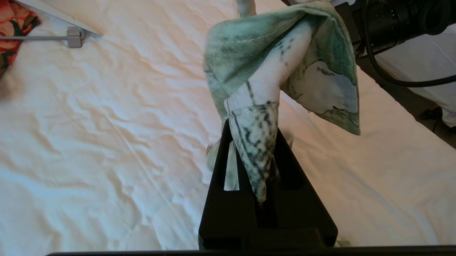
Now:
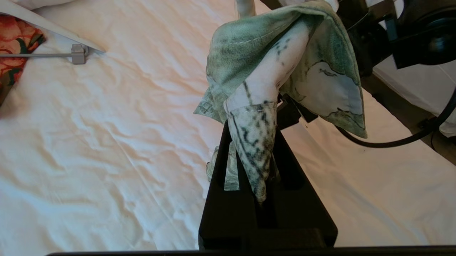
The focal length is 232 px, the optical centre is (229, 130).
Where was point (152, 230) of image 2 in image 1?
[150, 214]
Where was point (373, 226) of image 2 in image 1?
[375, 211]
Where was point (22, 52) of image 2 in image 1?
[16, 34]
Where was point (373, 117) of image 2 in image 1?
[376, 103]
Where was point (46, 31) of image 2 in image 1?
[40, 13]
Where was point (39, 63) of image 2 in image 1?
[33, 46]
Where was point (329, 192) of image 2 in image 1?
[330, 177]
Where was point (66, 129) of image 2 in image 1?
[62, 113]
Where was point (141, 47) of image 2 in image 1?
[139, 30]
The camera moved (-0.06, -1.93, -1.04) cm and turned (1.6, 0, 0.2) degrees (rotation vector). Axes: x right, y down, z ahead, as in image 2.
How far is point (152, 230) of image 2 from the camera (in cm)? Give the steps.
Match in image 1: (150, 214)
Lens distortion: small
Without the rotation = (150, 214) rotated by (-1.6, 0, -0.2) degrees = (149, 222)
Disparity in y = 222 - 230 = -8 px, too small to triangulate
Depth ≈ 41.5 cm
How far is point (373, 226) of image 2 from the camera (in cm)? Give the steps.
Match in image 1: (375, 211)
Lens distortion: small
Without the rotation = (375, 211) rotated by (-1.6, 0, -0.2) degrees = (377, 218)
Disparity in y = 218 - 226 = -8 px, too small to triangulate
Depth ≈ 44.5 cm
